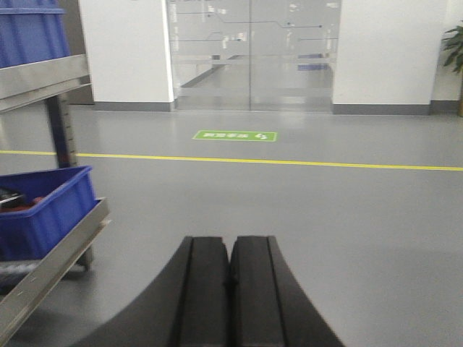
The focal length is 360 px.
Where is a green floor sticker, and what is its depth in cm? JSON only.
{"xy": [236, 134], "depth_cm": 317.0}
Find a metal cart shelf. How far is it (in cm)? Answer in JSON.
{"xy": [57, 249], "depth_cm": 108.3}
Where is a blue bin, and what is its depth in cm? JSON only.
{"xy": [47, 210], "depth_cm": 108.1}
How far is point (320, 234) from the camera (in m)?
1.713
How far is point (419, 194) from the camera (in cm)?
205.7
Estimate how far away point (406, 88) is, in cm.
354.8
